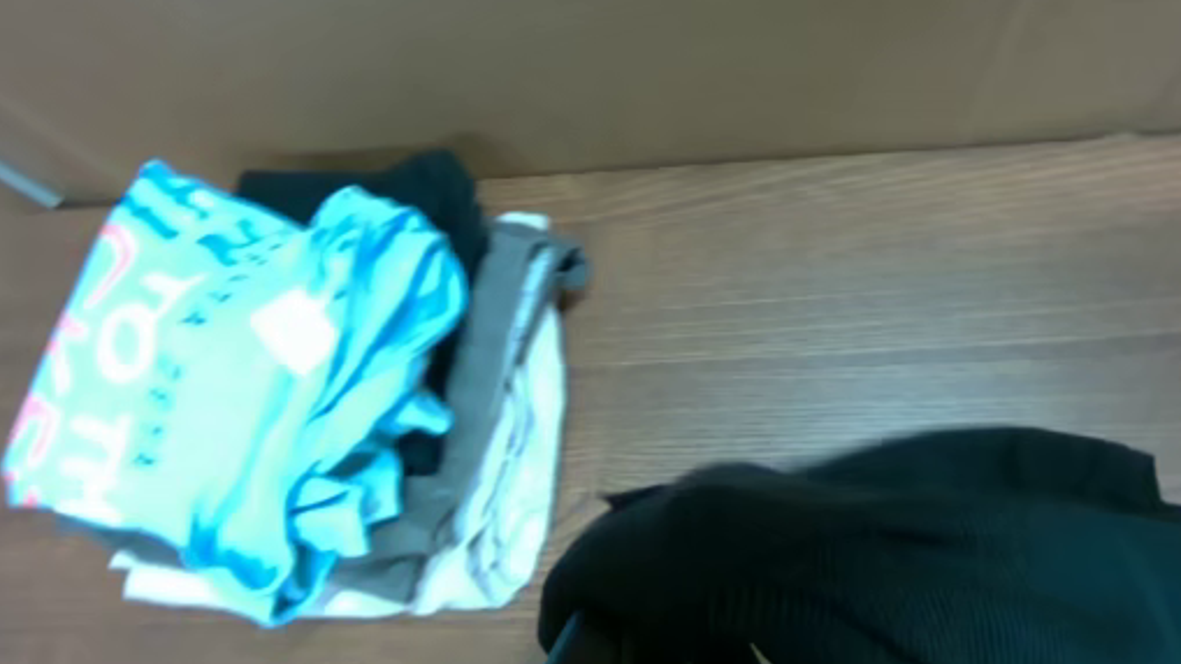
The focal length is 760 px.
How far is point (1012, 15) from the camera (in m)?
0.46
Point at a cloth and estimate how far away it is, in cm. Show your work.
Pixel: (228, 395)
Edge pixels: (167, 547), (342, 190)
Size in pixels = sqrt((342 - 167)^2 + (547 - 190)^2) = 398 px
Real size: about 20.4 cm
Depth = focal length * real size / size in pixels = 760 * 20.4 / 398 = 39.0 cm
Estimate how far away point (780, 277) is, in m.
0.56
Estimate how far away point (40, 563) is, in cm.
53.8
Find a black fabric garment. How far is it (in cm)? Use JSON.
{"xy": [430, 184], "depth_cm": 46.2}
